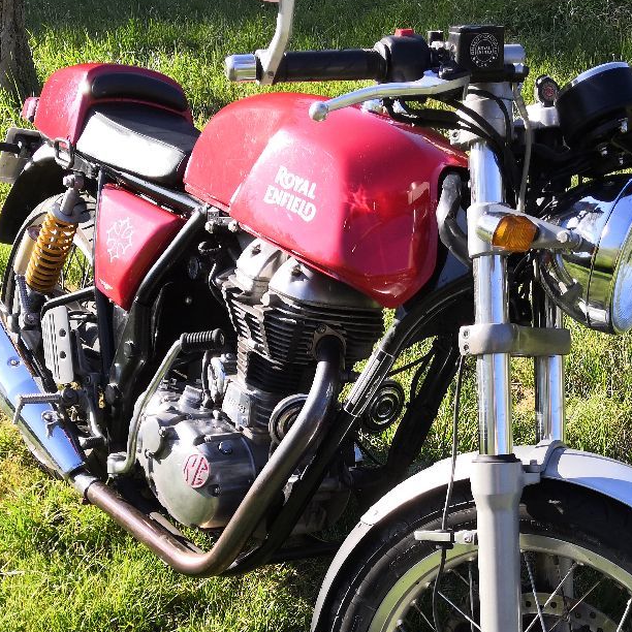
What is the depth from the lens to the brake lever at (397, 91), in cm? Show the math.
Edges: (308, 111), (464, 77)
Physical size parallel to the image plane ≈ 16.8 cm
Apparent size = √((464 − 308)² + (111 − 77)²) = 160 px
Focal length ≈ 1030 px
Depth = focal length × physical size / apparent size = 1030 × 16.8 / 160 = 108.2 cm
